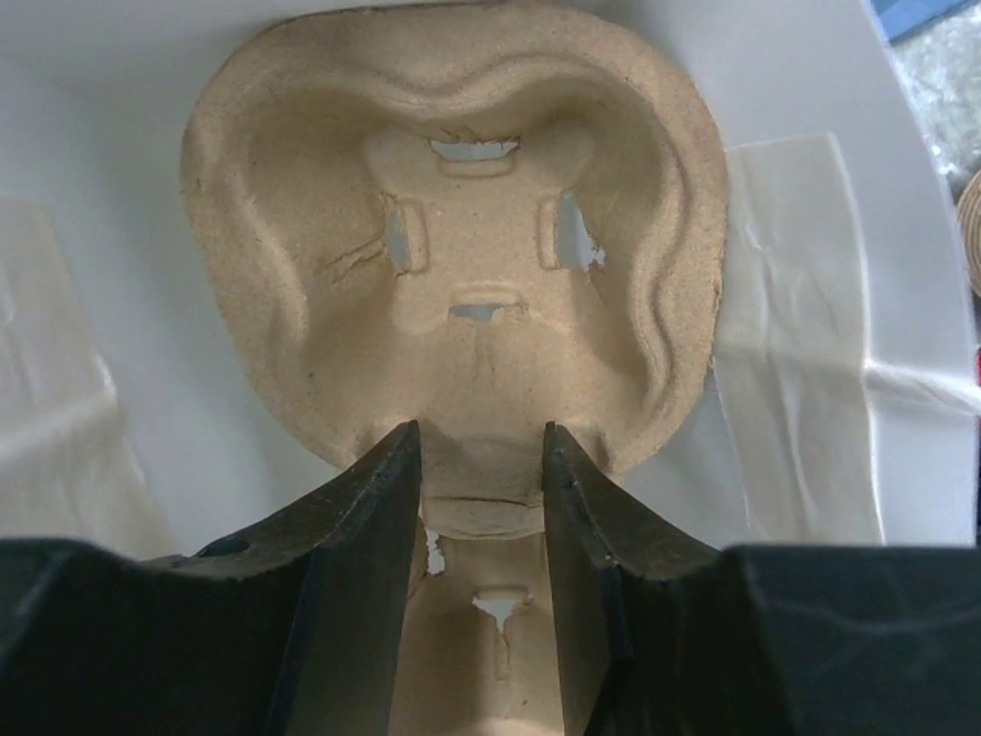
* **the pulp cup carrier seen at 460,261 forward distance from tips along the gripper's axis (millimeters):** 40
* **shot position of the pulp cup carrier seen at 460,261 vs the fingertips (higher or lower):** higher
